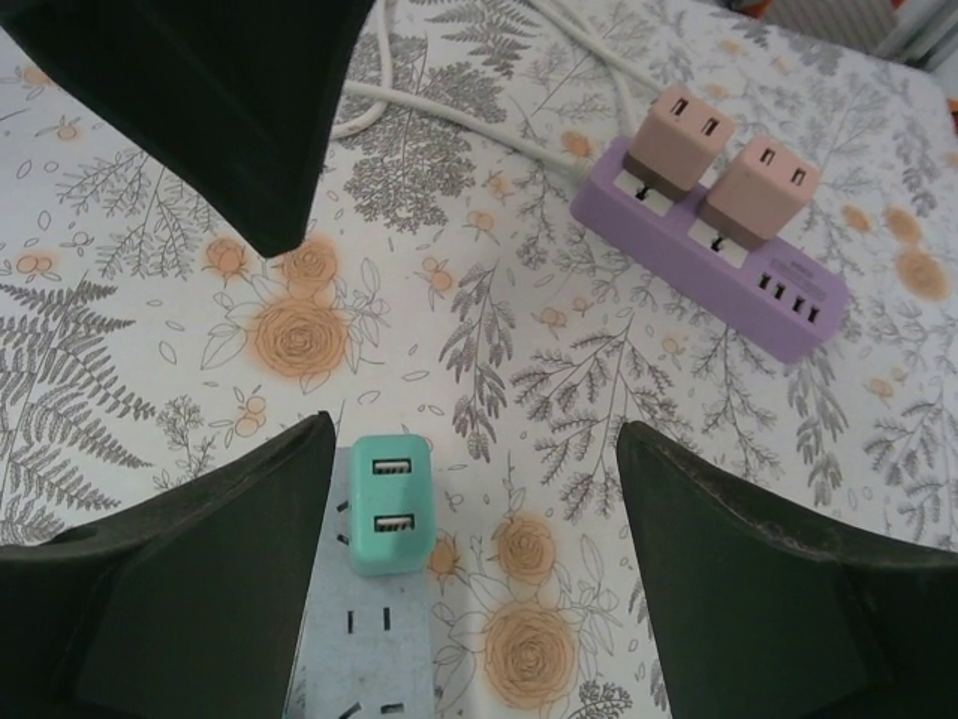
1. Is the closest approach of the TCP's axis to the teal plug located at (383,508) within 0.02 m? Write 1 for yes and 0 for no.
0
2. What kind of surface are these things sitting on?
A white surface with a botanical print
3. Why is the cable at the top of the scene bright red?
It isn't red; it's white.
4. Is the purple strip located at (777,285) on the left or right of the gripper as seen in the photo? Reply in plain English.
Should be right.
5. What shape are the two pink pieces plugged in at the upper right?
They are roughly cube-shaped blocks with slots on top.
